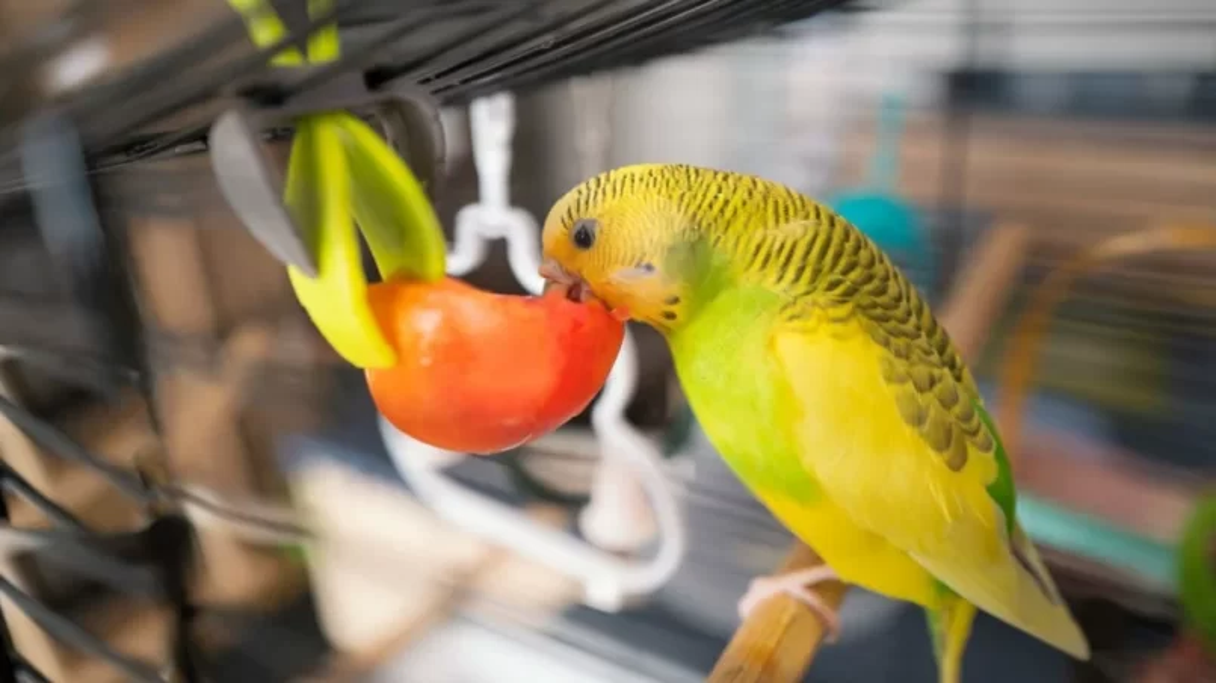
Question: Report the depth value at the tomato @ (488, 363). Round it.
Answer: 20 centimeters

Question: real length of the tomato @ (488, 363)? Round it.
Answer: 4 centimeters

